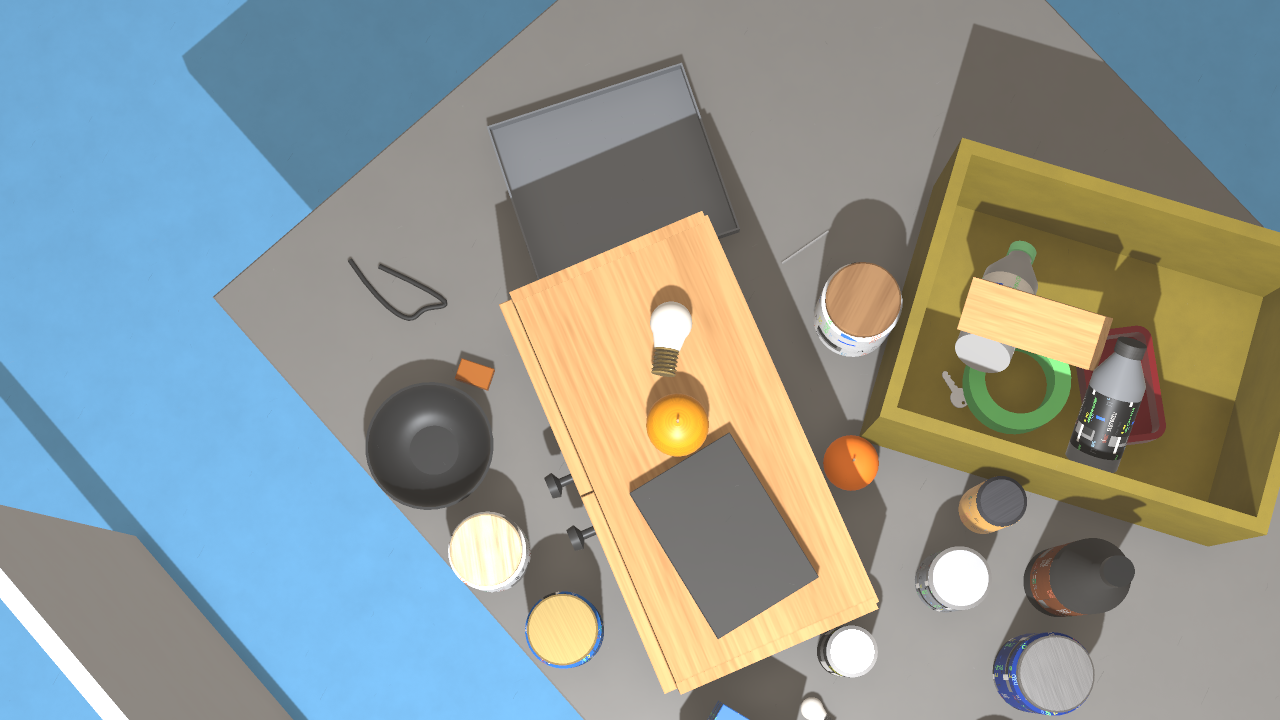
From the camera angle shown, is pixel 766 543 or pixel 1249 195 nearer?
pixel 766 543

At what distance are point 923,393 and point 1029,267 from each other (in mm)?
182

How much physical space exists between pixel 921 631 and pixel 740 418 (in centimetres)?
35.7

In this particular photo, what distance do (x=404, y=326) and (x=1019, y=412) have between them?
69.1cm

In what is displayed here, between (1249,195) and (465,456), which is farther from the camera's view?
(1249,195)

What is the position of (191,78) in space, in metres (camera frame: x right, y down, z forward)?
(-0.679, -0.426, 3.119)

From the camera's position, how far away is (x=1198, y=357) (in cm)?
228.8

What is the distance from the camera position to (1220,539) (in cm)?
217.6

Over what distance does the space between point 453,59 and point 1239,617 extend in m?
1.476

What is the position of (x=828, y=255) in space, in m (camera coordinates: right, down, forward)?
(0.211, -0.117, 2.311)

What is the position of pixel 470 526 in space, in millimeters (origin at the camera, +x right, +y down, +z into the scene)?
(-178, 175, 2164)

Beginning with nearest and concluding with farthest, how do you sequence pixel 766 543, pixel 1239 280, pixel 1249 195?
pixel 766 543, pixel 1239 280, pixel 1249 195

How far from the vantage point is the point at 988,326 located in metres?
2.096

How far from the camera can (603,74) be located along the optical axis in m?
2.343

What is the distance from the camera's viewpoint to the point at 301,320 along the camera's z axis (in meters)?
2.305

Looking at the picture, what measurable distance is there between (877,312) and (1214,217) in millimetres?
354

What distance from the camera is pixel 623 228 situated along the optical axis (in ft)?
7.591

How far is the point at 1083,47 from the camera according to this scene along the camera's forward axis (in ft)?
7.687

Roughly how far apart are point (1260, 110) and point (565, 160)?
128.8 centimetres

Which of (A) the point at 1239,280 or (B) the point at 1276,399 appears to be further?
(A) the point at 1239,280

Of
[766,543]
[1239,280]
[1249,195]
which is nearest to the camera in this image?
[766,543]

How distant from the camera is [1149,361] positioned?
88.65 inches

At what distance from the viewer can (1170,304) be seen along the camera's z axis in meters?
2.297
